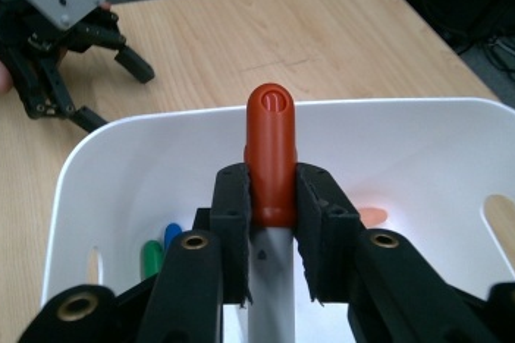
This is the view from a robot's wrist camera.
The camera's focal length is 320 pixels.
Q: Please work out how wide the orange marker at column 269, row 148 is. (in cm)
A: 1.7
